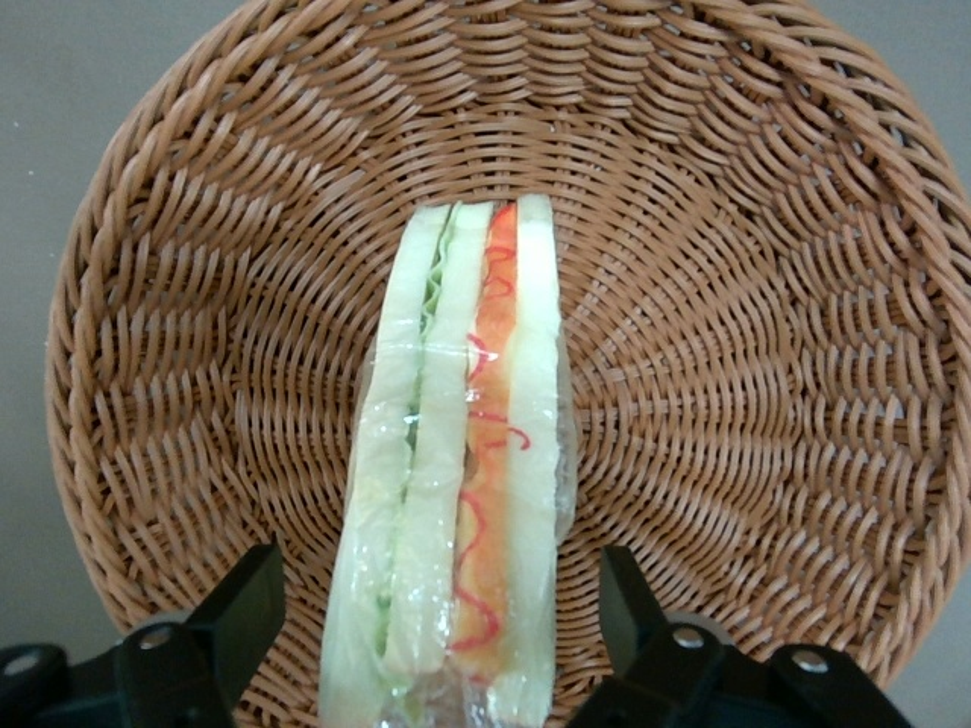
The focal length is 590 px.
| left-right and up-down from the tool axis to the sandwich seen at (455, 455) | 0 cm to the right / 4 cm up |
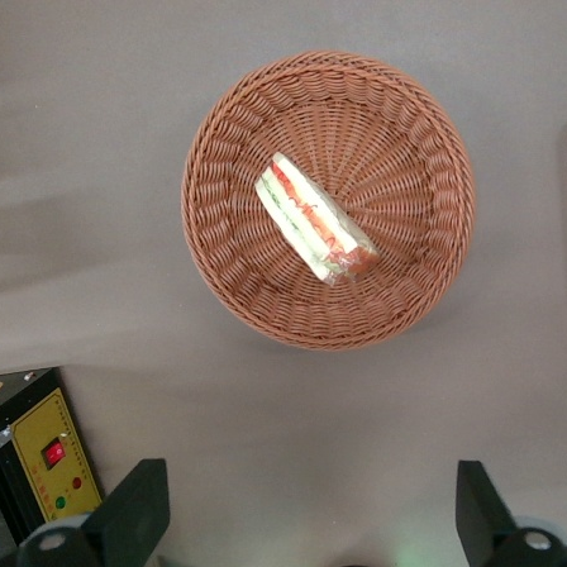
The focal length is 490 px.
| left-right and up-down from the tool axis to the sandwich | 2 cm to the left / 7 cm up |
